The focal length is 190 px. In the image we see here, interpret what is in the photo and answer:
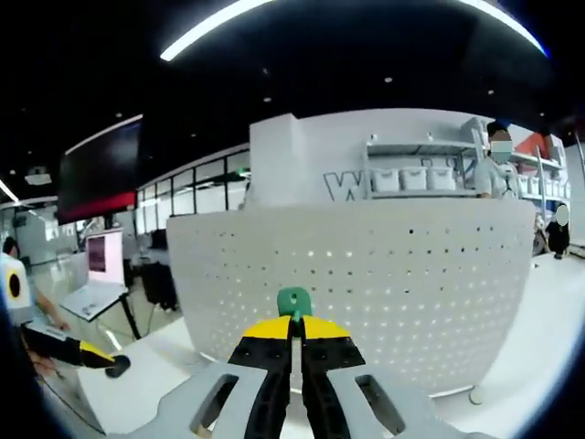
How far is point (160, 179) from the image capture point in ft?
15.164

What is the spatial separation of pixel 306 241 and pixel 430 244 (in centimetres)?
16.2

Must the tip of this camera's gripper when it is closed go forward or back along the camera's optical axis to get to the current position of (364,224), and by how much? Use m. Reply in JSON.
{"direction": "forward", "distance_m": 0.098}

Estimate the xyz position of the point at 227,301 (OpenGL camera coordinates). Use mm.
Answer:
(-128, -138, -324)

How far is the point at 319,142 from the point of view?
2675 millimetres

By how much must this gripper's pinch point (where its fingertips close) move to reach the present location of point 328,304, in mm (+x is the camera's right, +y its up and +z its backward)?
(34, -52, -124)

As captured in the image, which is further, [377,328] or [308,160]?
[308,160]

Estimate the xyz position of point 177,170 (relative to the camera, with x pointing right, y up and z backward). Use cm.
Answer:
(-318.4, 150.9, -436.1)

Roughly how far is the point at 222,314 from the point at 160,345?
0.336 metres

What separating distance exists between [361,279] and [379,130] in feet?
9.088

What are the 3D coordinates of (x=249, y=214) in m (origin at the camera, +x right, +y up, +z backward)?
(-0.069, 0.018, -0.283)

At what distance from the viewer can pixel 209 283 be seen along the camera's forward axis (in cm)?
33.7

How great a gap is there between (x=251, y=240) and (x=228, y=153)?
4075 mm

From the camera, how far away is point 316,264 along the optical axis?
0.253 metres

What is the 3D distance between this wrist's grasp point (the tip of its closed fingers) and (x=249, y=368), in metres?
0.078

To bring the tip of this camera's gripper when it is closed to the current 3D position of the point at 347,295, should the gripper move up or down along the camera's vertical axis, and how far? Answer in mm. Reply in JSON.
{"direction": "down", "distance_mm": 37}

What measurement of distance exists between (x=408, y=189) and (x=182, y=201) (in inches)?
196.35

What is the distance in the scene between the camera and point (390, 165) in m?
2.291

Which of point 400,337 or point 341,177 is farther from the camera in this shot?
point 341,177

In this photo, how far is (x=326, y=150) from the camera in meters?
2.652

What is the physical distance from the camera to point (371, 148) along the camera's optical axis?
195.7cm

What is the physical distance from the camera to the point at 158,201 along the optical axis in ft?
15.574

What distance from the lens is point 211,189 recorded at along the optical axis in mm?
4059

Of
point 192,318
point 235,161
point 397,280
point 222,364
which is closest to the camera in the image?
point 222,364

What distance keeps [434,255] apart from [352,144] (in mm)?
2679

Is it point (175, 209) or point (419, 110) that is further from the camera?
point (175, 209)

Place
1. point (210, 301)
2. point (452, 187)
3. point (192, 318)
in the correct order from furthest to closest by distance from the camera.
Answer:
point (452, 187)
point (192, 318)
point (210, 301)
